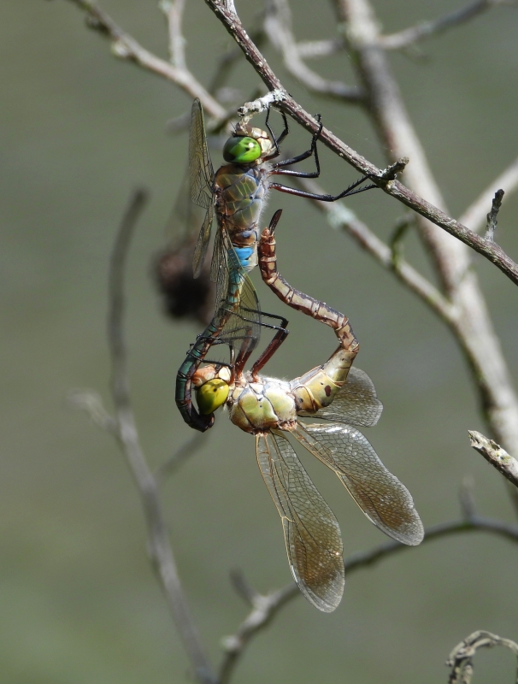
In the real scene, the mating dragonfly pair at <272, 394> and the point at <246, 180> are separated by 0.054 meters, point to point.
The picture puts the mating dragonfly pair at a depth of 0.298 meters.
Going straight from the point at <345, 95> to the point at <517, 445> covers 0.124 meters.
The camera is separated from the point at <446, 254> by 0.334 meters.
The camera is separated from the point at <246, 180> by 0.276 meters.
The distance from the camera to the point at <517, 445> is 0.311 meters.
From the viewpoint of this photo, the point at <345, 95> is 0.371 meters away.
